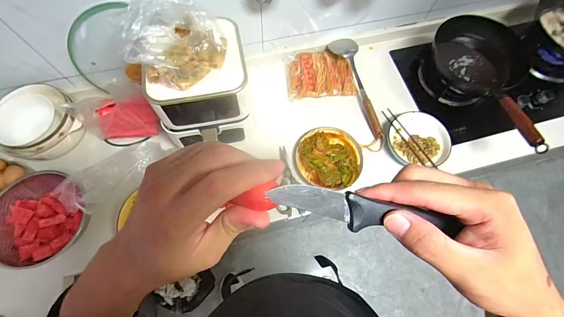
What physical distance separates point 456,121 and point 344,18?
541 mm

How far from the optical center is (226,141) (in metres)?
0.768

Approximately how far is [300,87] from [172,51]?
1.430 feet

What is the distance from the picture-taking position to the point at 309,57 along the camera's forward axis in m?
0.959

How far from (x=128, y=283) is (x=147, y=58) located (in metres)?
0.494

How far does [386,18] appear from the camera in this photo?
0.972 m

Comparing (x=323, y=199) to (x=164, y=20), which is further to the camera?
(x=164, y=20)

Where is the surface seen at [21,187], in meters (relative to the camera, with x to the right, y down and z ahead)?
(-0.696, 0.077, 0.730)

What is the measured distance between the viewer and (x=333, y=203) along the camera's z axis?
7.60 inches

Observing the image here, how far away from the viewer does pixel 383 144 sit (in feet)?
2.809

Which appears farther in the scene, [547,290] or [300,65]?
[300,65]

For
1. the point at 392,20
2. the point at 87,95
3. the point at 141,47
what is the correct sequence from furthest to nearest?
the point at 392,20, the point at 87,95, the point at 141,47

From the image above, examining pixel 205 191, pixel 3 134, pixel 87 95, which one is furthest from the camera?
pixel 87 95

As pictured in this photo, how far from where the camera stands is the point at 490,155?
35.31 inches

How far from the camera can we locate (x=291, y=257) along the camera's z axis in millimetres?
1470

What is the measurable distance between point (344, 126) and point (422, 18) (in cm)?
54.7

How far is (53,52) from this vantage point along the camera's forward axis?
0.748 meters

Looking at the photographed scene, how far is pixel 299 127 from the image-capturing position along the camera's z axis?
0.871 m

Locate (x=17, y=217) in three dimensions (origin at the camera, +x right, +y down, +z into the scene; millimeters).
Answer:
(-691, 155, 716)

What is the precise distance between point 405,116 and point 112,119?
89.3 cm

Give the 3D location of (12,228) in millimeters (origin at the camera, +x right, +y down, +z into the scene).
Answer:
(-696, 181, 706)

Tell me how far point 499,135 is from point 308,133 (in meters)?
0.602

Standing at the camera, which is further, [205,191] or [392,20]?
[392,20]
